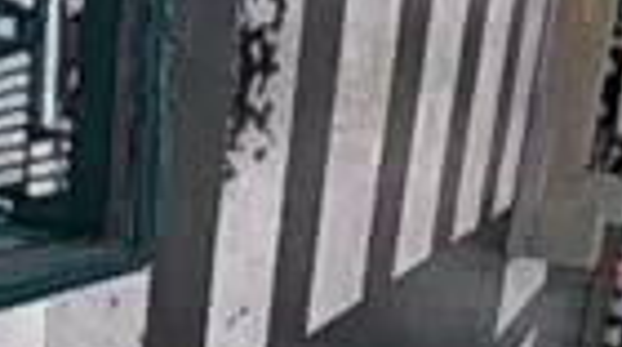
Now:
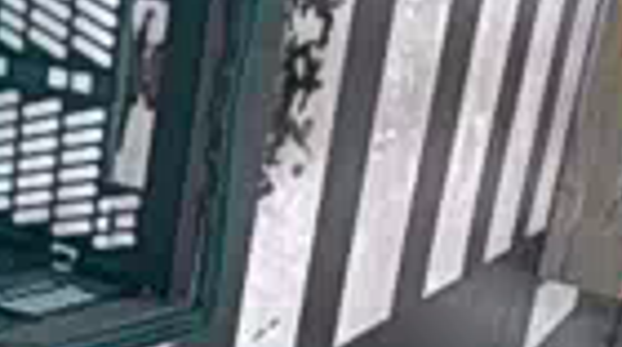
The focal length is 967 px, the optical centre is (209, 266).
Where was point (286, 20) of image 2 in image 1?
[238, 2]
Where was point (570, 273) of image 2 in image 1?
[538, 248]
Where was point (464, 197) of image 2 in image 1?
[428, 177]
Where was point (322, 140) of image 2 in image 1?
[282, 123]
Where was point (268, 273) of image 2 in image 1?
[237, 259]
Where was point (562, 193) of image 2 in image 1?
[526, 169]
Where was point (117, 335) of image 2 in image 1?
[48, 272]
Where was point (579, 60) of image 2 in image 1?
[535, 36]
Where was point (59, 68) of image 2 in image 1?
out of view
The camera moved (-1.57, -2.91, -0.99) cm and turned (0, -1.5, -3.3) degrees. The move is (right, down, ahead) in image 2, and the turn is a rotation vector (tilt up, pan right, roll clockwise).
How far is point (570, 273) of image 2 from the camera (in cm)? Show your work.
Match in image 1: (538, 248)
Lens distortion: small
Without the rotation = (538, 248) rotated by (0, 1.5, 3.3) degrees = (567, 268)
Parallax in y = 268 - 273 = -5 px, too small to triangulate
Depth ≈ 634.3 cm
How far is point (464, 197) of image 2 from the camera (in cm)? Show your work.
Match in image 1: (428, 177)
Lens distortion: small
Without the rotation = (428, 177) rotated by (0, 1.5, 3.3) degrees = (460, 190)
Parallax in y = 190 - 197 = -7 px, too small to triangulate
Depth ≈ 429.1 cm
